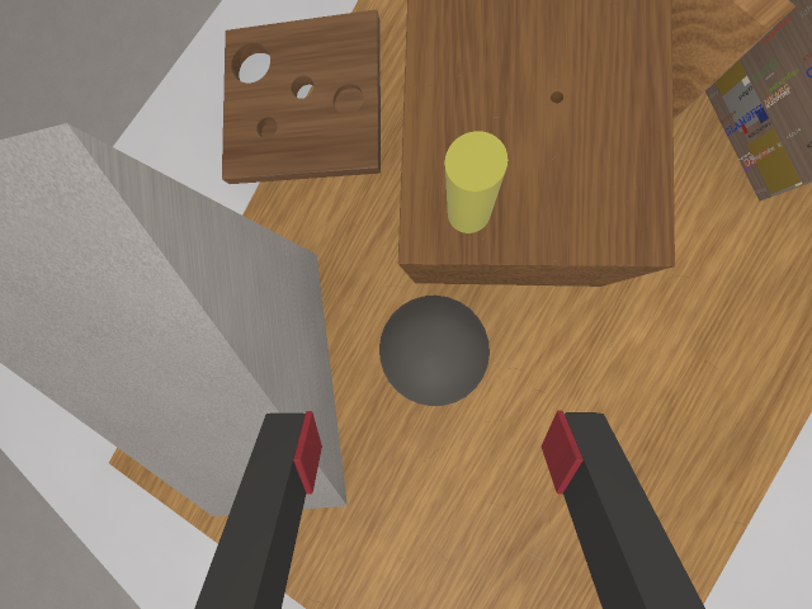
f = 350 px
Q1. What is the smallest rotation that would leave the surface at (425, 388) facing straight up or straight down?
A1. 37 degrees.

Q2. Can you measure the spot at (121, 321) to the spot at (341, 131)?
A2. 16 cm.

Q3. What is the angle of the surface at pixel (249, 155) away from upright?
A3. 90 degrees.

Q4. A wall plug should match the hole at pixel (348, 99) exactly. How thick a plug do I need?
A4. 2 cm.

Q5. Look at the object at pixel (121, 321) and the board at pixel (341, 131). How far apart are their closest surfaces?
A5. 5 cm.

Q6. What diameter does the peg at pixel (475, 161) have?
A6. 2 cm.

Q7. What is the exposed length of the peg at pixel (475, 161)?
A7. 4 cm.

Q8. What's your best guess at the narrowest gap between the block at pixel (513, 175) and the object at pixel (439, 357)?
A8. 1 cm.

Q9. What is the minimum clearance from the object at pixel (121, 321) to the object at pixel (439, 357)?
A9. 4 cm.

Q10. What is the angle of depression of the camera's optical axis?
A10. 81 degrees.

